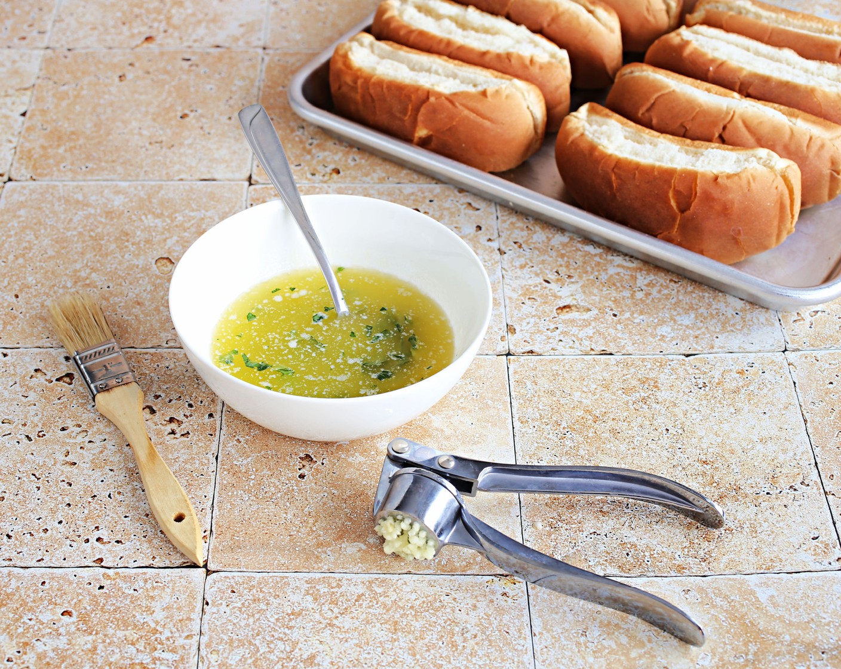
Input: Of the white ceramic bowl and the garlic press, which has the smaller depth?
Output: The garlic press
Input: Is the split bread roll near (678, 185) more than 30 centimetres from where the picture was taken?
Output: Yes
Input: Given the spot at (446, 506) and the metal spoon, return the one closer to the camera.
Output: The spot at (446, 506)
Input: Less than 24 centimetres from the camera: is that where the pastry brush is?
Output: No
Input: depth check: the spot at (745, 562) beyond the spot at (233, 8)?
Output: No
